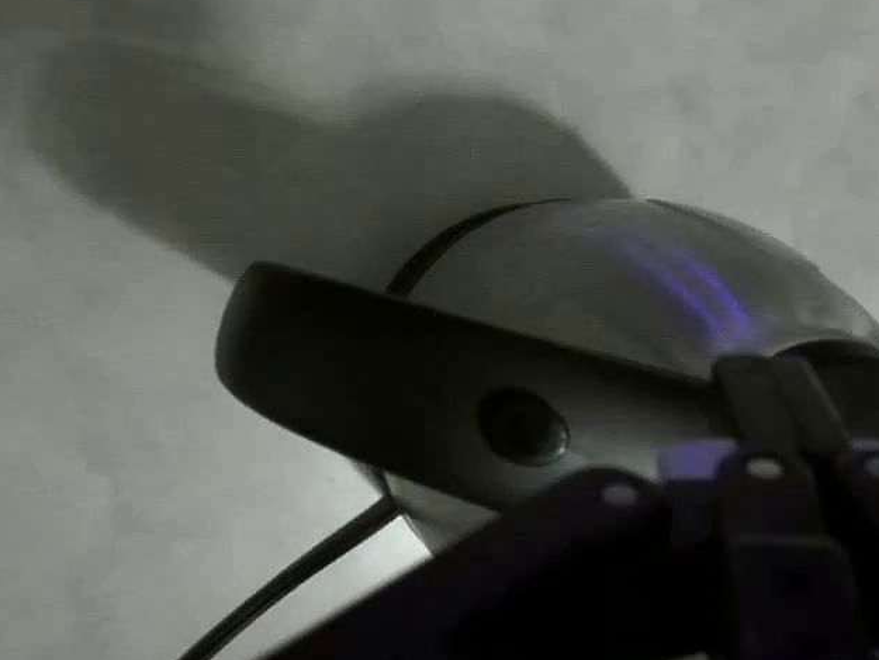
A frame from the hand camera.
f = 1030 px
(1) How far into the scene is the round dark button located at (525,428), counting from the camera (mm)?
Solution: Looks like 212 millimetres.
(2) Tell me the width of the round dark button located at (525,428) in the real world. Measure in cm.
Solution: Roughly 1.9 centimetres.
